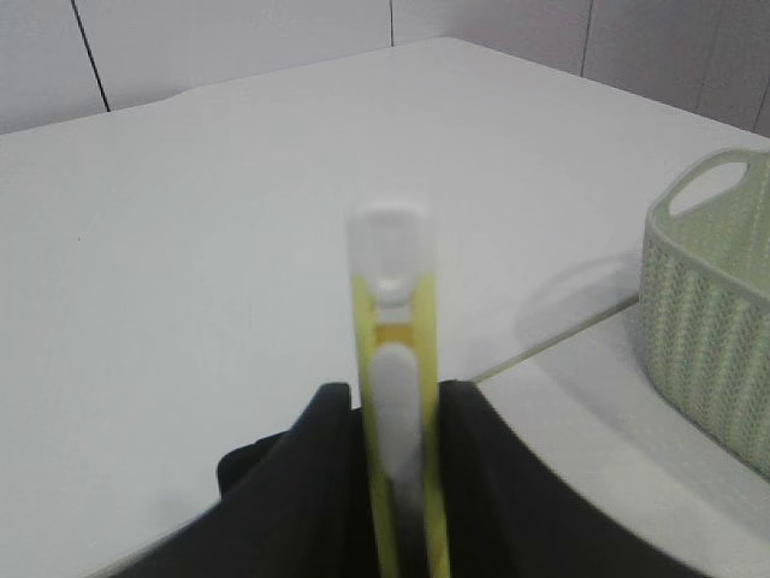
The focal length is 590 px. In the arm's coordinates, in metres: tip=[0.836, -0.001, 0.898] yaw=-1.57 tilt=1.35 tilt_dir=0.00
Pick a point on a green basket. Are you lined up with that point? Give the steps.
Green basket: at (686, 354)
Spot straight below the gripper: (398, 444)
Error right in the image ~ 0.128 m
Error up in the image ~ 0.118 m
Image right, in the arm's axes = (cos(yaw), sin(yaw)) = (cos(-1.57), sin(-1.57)) = (0.001, -1.000)
Image up, in the arm's axes = (-sin(yaw), cos(yaw)) = (1.000, 0.001)
Move = error right * image right + error up * image up = 0.128 * (0.001, -1.000) + 0.118 * (1.000, 0.001) = (0.118, -0.128) m
New position = tip + move = (0.836, -0.001) + (0.118, -0.128) = (0.954, -0.129) m
Length of the move = sqrt(0.118**2 + (-0.128)**2) = 0.174 m
Lined up (within 0.02 m)? 0.174 >= 0.02, so no
